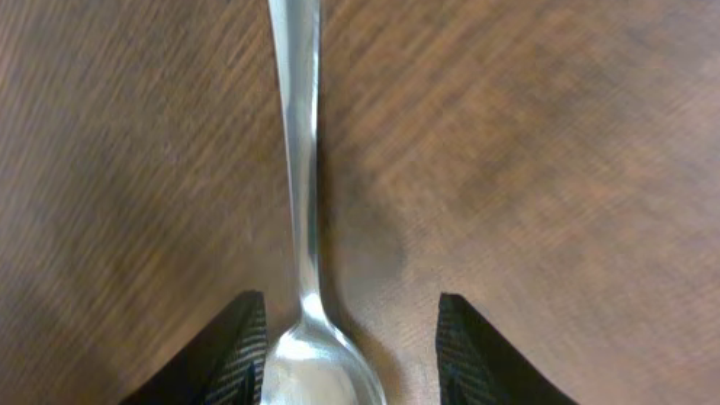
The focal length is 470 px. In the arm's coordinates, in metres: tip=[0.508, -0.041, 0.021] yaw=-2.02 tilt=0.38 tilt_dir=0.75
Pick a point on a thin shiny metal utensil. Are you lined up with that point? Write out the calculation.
Thin shiny metal utensil: pixel (318, 373)
Where the gripper would land: (380, 254)
Offset right in the picture: about -0.017 m
Offset up in the picture: about -0.040 m
Picture right, in the arm's axes = (cos(yaw), sin(yaw)) = (cos(-2.02), sin(-2.02)) = (-0.434, -0.901)
Picture up, in the arm's axes = (-sin(yaw), cos(yaw)) = (0.901, -0.434)
Move = offset right * picture right + offset up * picture up = -0.017 * (-0.434, -0.901) + (-0.040) * (0.901, -0.434) = (-0.029, 0.033) m
New position = tip + move = (0.508, -0.041) + (-0.029, 0.033) = (0.479, -0.008) m
Length of the move = sqrt((-0.029)^2 + 0.033^2) = 0.044 m
Lined up (within 0.02 m)? 0.044 >= 0.02, so no
